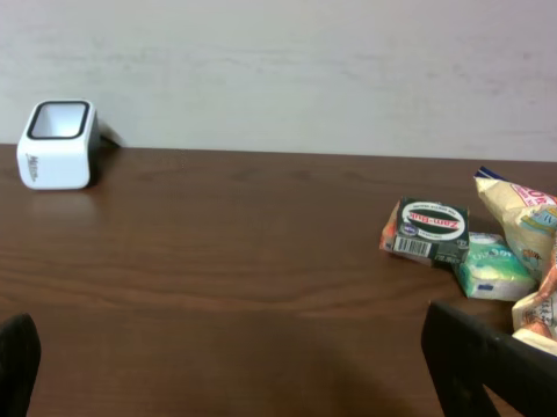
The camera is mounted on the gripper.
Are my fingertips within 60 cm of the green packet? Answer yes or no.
yes
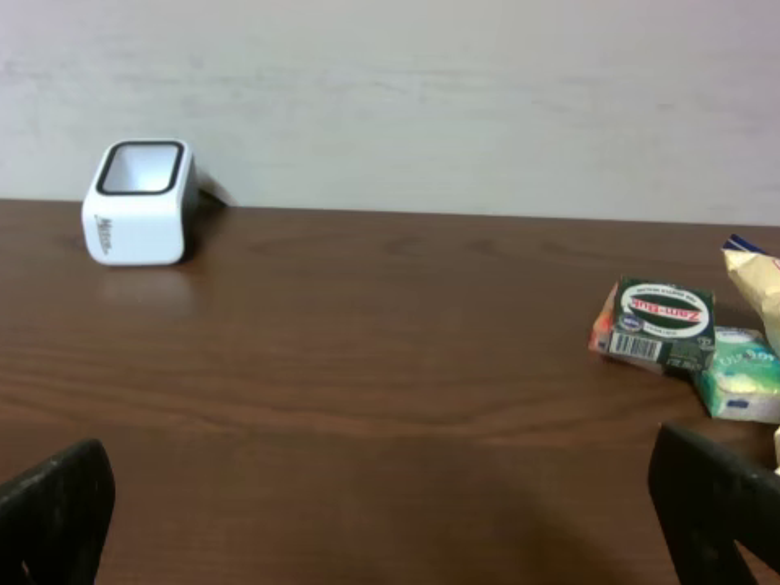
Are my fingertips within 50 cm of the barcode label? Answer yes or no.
yes
